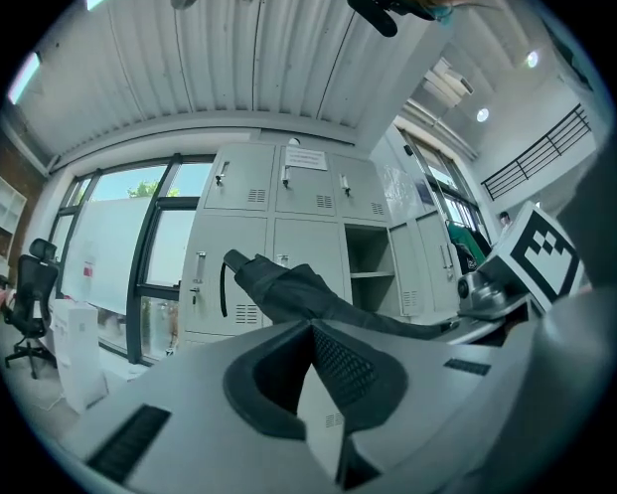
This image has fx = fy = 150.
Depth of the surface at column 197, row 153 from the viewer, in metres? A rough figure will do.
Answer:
1.35
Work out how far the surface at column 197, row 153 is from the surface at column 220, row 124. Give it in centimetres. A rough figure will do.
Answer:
46
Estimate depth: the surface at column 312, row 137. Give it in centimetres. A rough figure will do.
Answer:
145
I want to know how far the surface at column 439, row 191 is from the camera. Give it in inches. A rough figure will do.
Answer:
91
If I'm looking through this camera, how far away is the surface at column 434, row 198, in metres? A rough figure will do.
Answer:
1.71
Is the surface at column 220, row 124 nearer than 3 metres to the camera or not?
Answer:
Yep.
